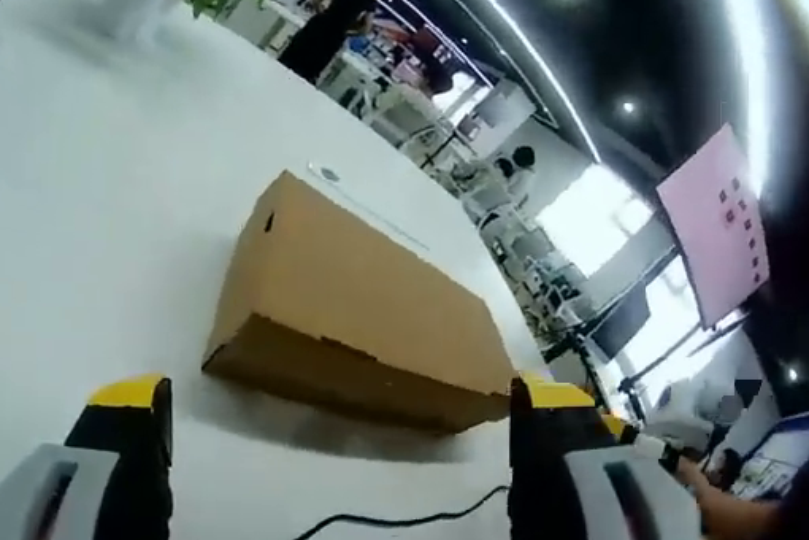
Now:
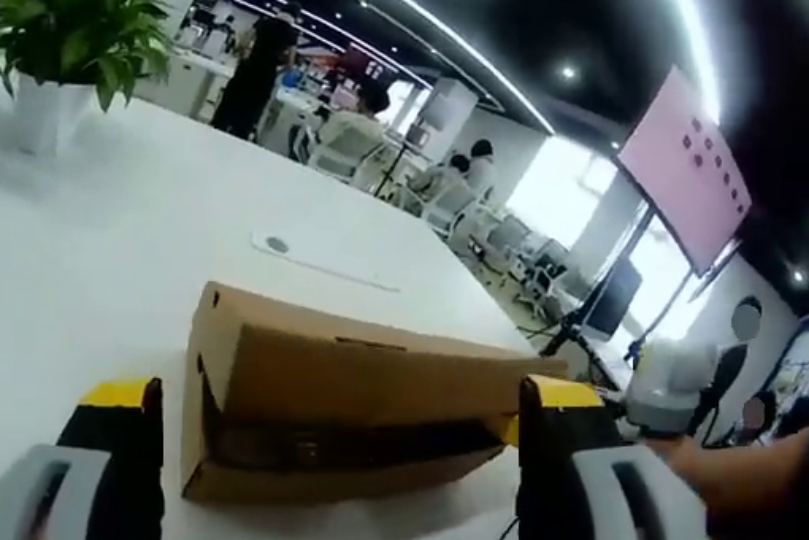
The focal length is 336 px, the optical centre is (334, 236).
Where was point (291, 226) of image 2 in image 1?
[343, 163]
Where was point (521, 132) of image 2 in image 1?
[568, 153]
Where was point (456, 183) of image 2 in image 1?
[496, 181]
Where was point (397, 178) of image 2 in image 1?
[439, 164]
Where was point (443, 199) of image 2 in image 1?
[480, 193]
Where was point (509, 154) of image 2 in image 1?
[552, 171]
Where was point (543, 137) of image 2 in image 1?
[588, 163]
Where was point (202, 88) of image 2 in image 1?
[271, 31]
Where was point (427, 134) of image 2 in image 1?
[478, 128]
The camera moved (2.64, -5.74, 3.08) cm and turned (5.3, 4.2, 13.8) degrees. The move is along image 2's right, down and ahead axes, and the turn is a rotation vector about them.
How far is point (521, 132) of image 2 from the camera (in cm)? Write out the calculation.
In image 1: (568, 153)
Lens distortion: too large to triangulate
Depth ≈ 527.6 cm
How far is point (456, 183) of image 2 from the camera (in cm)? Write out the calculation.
In image 1: (496, 181)
Lens distortion: too large to triangulate
Depth ≈ 291.1 cm
